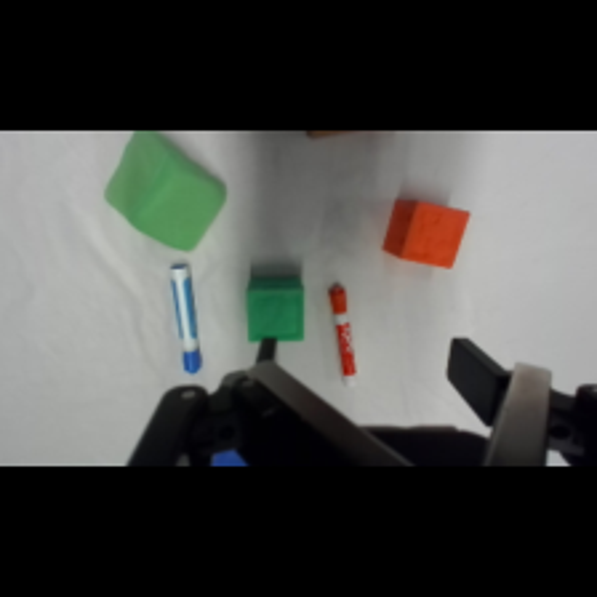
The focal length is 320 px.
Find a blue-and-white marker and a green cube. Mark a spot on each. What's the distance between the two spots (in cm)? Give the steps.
Blue-and-white marker: at (182, 275), depth ≈ 33.2 cm
Green cube: at (169, 198), depth ≈ 28.4 cm
Gap in the image plane ≈ 6.4 cm
Depth gap = 33.2 - 28.4 = 4.8 cm
Straight-line distance = √(gap in the image plane² + depth gap²) = √(6.4² + 4.8²) = 8.0 cm
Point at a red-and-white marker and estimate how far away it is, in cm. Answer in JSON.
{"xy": [339, 297], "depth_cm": 35.3}
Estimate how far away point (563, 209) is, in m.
0.36
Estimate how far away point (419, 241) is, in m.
0.30
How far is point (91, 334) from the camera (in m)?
0.36
